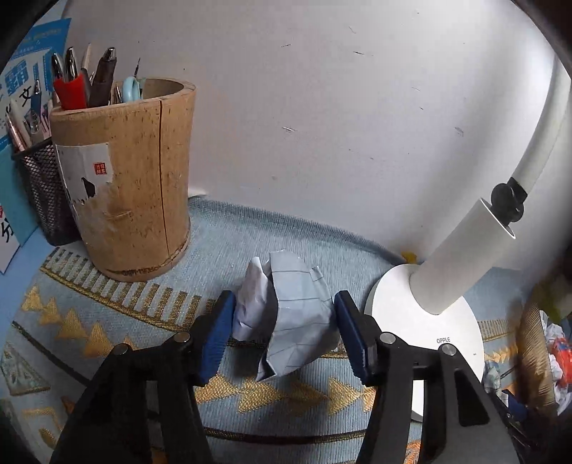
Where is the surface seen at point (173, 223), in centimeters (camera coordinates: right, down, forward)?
(-6.9, -0.9, 12.5)

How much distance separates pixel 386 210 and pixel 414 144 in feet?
0.217

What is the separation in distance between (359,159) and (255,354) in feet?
0.510

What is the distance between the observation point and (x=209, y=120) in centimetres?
13.9

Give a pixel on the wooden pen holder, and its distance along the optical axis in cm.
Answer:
(129, 178), 8.0 cm

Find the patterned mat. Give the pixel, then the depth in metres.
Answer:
(229, 246), 0.173 metres

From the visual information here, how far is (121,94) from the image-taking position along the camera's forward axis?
0.227ft

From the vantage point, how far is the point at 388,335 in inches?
2.95

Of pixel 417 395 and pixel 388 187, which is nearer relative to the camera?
pixel 417 395

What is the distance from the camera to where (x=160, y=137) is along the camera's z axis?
3.16 inches

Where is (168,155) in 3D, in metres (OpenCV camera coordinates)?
(-0.056, -0.041, 0.092)

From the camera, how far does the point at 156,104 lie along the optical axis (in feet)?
0.223

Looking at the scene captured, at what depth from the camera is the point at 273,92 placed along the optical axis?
0.125m

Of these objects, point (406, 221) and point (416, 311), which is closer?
point (416, 311)

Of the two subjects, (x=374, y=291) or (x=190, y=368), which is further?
(x=374, y=291)

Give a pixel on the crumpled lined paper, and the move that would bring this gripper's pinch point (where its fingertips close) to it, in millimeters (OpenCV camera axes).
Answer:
[290, 321], offset (3, 2, -38)

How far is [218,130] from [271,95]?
0.048 metres

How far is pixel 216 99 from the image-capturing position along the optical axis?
5.05 inches

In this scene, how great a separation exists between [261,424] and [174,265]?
12.2 centimetres

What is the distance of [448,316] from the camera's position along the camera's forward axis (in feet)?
0.505
